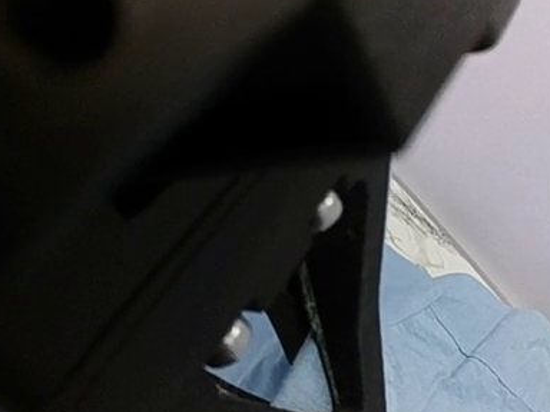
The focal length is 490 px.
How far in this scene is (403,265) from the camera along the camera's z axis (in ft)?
1.44

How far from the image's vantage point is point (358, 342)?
8.4cm

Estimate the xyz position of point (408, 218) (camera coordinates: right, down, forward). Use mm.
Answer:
(142, 12, 510)

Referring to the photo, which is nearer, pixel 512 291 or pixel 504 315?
pixel 504 315

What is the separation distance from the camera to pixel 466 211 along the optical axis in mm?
527

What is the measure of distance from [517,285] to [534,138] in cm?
16.1

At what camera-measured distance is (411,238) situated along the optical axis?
48.5 centimetres

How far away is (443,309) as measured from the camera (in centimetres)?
39.5

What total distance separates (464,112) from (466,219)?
0.399 ft

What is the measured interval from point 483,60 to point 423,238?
0.20 metres

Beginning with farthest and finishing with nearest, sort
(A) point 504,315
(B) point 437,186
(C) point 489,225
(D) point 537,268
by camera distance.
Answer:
(B) point 437,186 > (C) point 489,225 > (D) point 537,268 > (A) point 504,315

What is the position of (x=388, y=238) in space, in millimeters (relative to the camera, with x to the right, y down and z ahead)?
(110, 31, 469)

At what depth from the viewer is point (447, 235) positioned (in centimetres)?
52.9

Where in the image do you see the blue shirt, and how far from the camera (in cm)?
[502, 406], 34.1 cm

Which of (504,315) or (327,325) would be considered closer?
(327,325)

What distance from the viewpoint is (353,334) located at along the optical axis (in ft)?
0.27

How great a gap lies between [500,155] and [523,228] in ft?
0.27

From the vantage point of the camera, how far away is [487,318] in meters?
0.41
